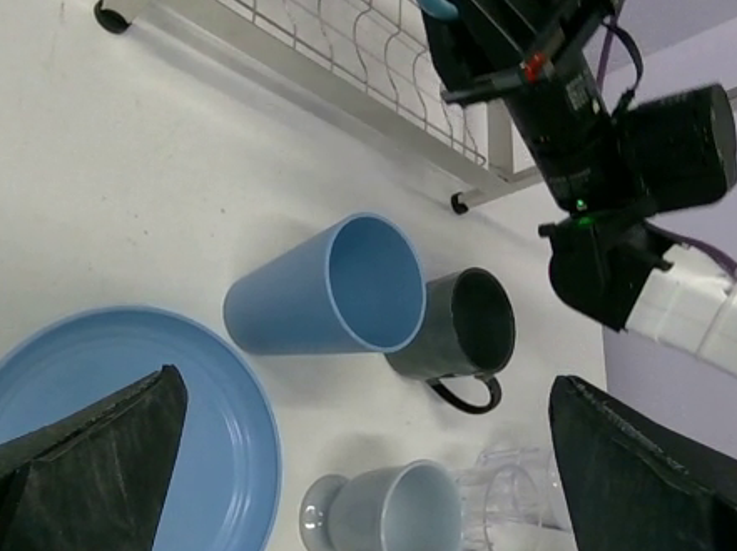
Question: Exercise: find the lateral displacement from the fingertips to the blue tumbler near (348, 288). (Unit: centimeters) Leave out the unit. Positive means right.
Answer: -2.8

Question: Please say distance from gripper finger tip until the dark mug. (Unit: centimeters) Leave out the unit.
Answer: 41.6

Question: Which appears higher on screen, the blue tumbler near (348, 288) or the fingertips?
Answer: the blue tumbler near (348, 288)

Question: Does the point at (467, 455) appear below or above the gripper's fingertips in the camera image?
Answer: below

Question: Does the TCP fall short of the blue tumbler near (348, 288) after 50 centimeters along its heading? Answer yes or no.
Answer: no

